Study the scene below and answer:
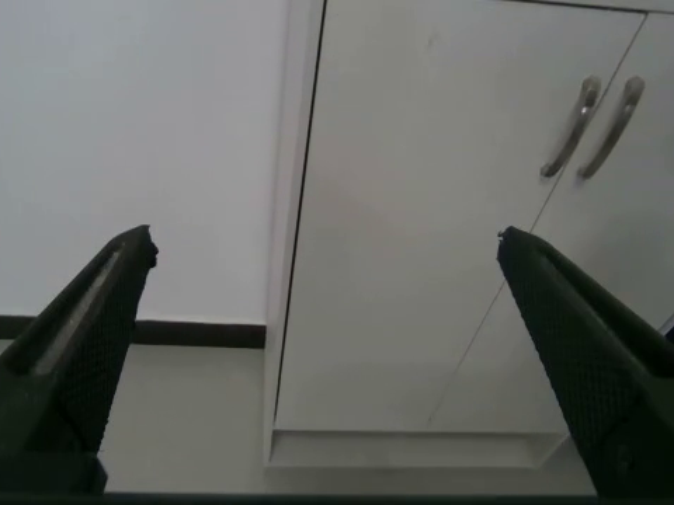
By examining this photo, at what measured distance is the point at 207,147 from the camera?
0.564 meters

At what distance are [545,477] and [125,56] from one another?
843mm

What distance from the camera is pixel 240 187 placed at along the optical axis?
1.971 feet

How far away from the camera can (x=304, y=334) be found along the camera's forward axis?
18.38 inches

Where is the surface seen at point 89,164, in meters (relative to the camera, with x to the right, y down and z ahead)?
(-0.317, -0.113, 0.556)

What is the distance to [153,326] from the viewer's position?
0.721 meters

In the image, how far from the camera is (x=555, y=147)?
0.369m

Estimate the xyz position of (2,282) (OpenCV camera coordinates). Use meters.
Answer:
(-0.505, 0.045, 0.639)

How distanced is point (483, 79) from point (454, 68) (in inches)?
0.95

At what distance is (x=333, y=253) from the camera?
1.311ft

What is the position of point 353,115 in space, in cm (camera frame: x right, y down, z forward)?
(1.0, -9.6, 32.3)

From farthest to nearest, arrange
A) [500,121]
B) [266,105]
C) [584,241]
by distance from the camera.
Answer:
1. [266,105]
2. [584,241]
3. [500,121]

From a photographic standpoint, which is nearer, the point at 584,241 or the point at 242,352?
the point at 584,241

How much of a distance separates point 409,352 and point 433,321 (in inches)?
2.08

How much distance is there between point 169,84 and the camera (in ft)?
1.695

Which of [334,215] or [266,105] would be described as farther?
[266,105]

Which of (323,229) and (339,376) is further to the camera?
(339,376)

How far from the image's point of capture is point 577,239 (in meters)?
0.431

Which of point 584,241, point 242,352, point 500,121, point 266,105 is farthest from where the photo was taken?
point 242,352

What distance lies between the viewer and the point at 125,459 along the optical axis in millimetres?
623

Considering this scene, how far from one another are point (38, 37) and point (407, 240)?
17.72 inches

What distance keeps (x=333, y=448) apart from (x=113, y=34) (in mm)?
622

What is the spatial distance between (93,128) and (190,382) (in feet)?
1.361
